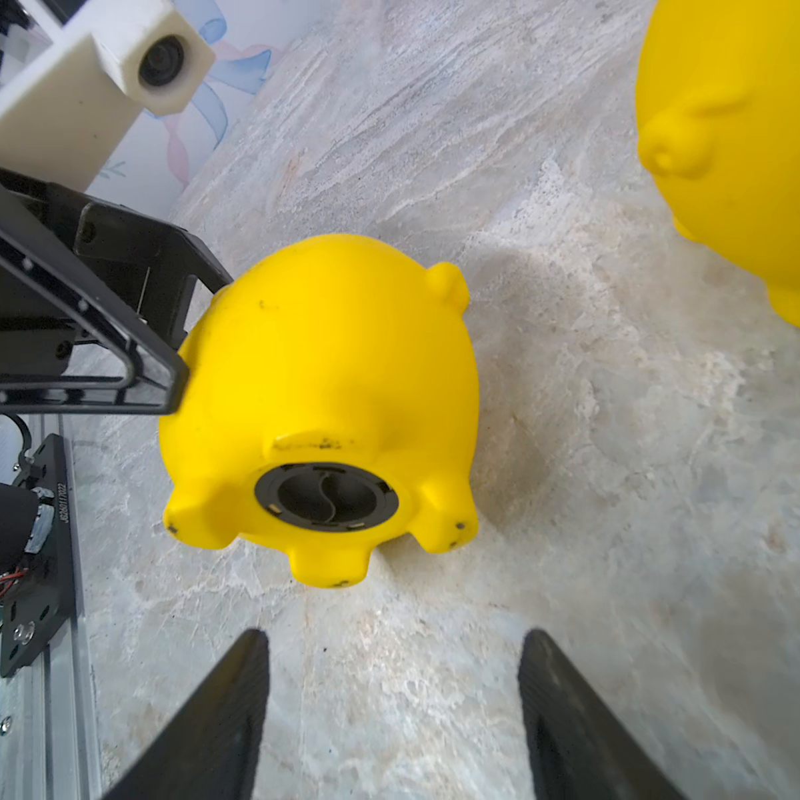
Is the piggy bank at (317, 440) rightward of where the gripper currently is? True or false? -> false
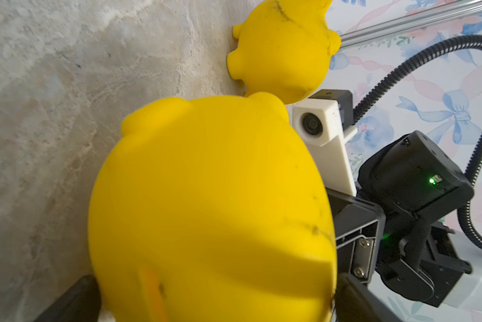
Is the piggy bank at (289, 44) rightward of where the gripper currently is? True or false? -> true
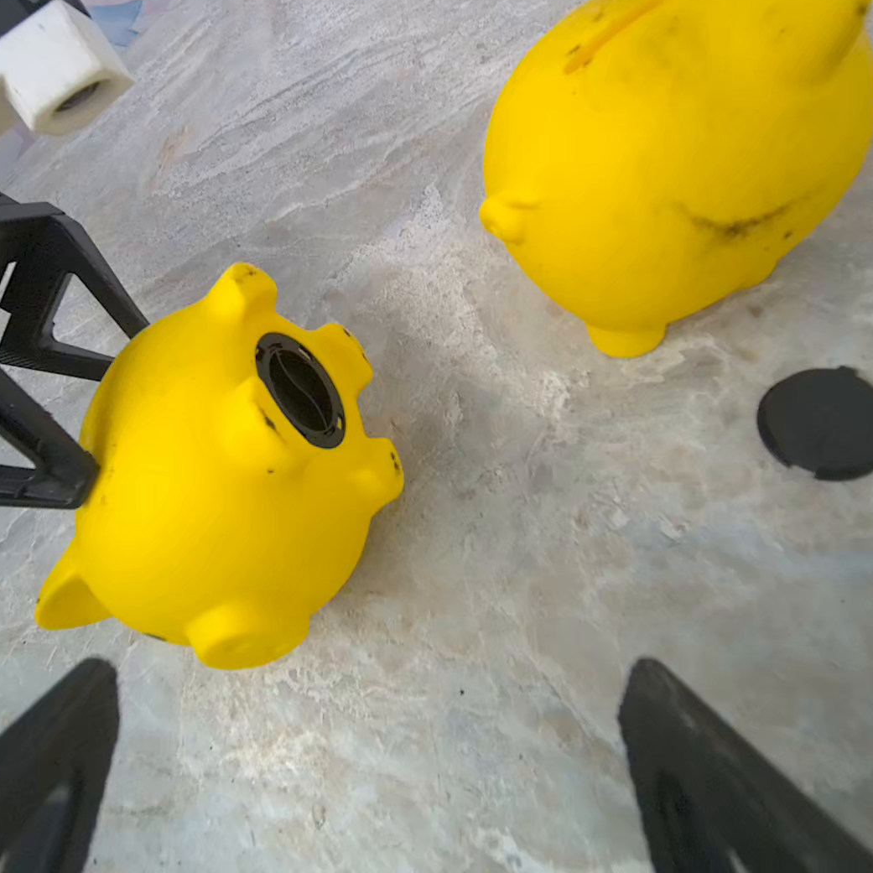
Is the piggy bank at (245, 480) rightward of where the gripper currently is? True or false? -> false
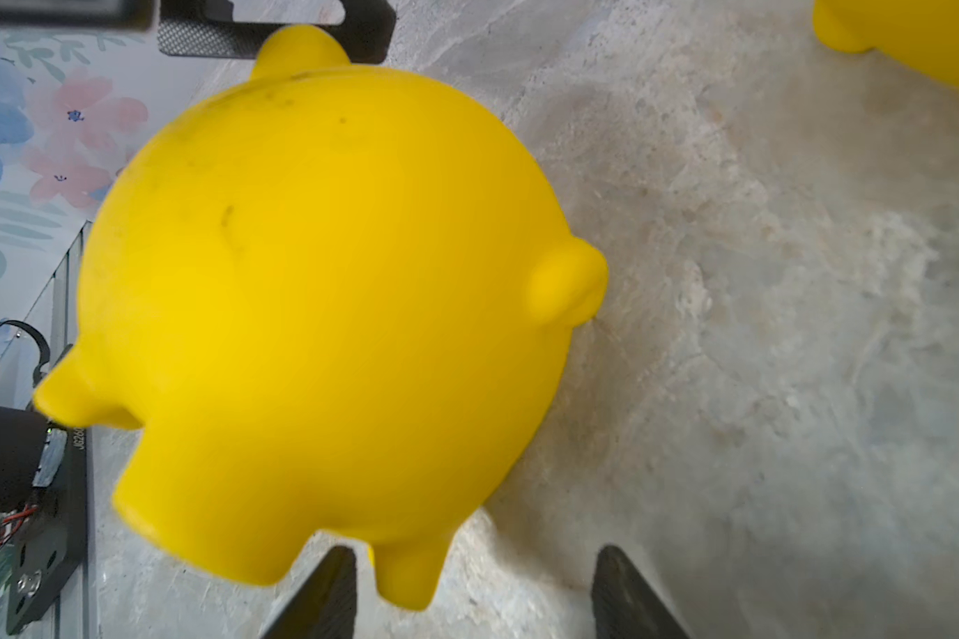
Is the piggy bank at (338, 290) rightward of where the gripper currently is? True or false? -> false
